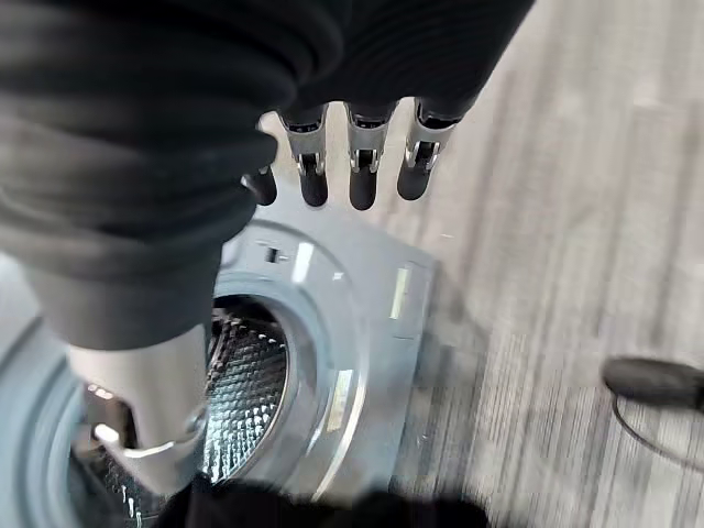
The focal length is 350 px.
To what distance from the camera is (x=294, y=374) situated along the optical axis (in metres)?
0.514

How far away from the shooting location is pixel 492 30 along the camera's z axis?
0.072 meters

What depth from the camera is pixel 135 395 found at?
0.081 meters

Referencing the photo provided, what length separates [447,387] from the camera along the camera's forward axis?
645 mm

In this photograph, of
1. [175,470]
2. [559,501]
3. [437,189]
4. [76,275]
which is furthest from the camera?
[437,189]

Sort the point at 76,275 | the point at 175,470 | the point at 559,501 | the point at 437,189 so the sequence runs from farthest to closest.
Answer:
the point at 437,189, the point at 559,501, the point at 175,470, the point at 76,275

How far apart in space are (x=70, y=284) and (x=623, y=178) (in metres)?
0.701

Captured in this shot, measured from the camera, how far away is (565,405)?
1.765 feet

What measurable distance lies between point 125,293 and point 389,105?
95mm

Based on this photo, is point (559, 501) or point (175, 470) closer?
point (175, 470)

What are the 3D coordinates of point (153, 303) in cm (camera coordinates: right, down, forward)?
(-3.7, 0.5, 7.1)

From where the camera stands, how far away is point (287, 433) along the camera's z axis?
0.510 metres

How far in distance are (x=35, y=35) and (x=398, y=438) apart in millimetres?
729

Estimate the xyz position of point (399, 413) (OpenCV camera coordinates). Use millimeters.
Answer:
(122, 253, 660)

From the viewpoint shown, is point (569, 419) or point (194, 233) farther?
point (569, 419)

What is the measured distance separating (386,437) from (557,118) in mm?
641

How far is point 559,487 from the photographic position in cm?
52.7

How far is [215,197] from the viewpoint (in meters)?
0.069

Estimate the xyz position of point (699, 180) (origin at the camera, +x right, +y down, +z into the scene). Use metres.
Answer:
(0.511, -0.139, 0.479)

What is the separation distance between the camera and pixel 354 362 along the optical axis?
0.541m

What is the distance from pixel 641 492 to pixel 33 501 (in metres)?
0.708

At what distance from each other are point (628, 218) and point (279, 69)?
65.2 centimetres
